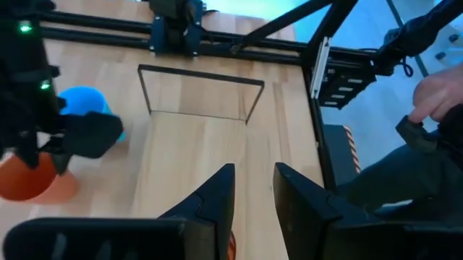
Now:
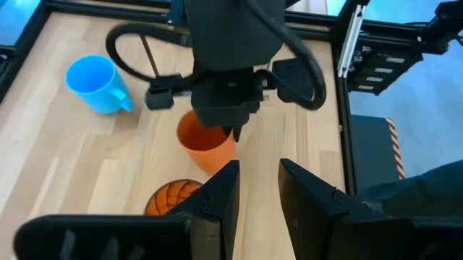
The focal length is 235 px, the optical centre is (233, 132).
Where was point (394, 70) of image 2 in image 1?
[354, 89]
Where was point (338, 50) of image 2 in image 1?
[309, 73]
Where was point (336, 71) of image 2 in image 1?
[308, 91]
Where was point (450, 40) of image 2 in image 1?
[396, 65]
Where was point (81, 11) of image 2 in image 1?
[54, 35]
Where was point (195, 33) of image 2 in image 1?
moved
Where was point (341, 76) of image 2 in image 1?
[313, 97]
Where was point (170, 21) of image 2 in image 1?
[152, 47]
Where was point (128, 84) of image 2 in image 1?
[113, 112]
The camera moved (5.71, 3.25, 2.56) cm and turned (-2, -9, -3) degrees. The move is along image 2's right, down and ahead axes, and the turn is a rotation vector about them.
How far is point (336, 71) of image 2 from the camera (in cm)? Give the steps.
In image 1: (308, 91)
Lens distortion: small
With the camera's turn undone = (308, 91) rotated by (2, 9, 3) degrees = (354, 85)
Disparity in x = 354 − 336 = 18 px
Pixels from centre = 354 − 233 = 121 px
Depth = (focal length × move right − pixels from centre × move ahead) / disparity = (235 × 5.71 − 121 × 2.56) / 18 = (1341.85 − 309.76) / 18 = 1032.09 / 18 = 57.3 cm
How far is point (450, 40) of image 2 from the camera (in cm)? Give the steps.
In image 1: (396, 65)
Lens distortion: small
With the camera's turn undone = (396, 65) rotated by (2, 9, 3) degrees = (465, 57)
Disparity in y = 57 − 40 = 17 px
Pixels from centre = 57 − 132 = -75 px
Depth = (focal length × move down − pixels from centre × move ahead) / disparity = (235 × 3.25 − (-75) × 2.56) / 17 = (763.75 − (-192)) / 17 = 955.75 / 17 = 56.2 cm
